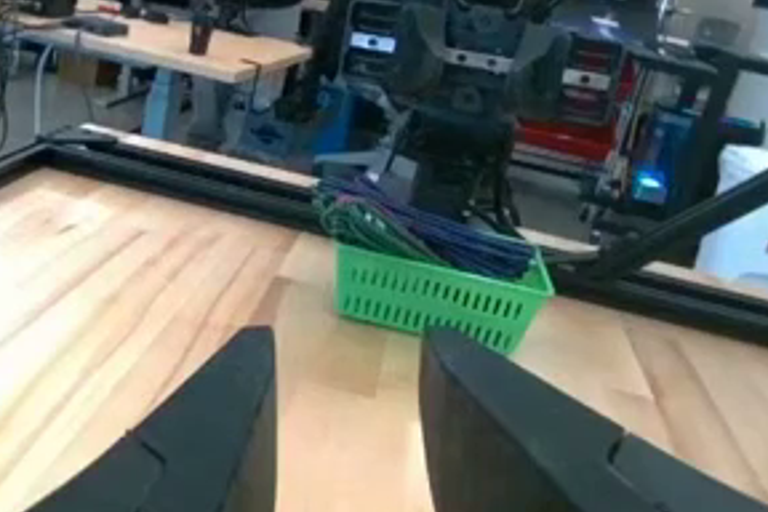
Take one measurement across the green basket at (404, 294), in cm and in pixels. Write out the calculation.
True size: about 13.5 cm
Edge pixels: (337, 293), (537, 307)
Apparent size = sqrt((537 - 337)^2 + (307 - 293)^2) = 200 px
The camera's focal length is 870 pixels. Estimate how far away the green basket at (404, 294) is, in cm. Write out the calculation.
Distance from the camera = focal length * true size / apparent size = 870 * 13.5 / 200 = 58.7 cm
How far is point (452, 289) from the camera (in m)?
0.585
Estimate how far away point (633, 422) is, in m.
0.543
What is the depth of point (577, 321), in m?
0.693
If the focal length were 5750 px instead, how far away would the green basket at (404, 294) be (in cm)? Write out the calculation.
Distance from the camera = focal length * true size / apparent size = 5750 * 13.5 / 200 = 388.1 cm
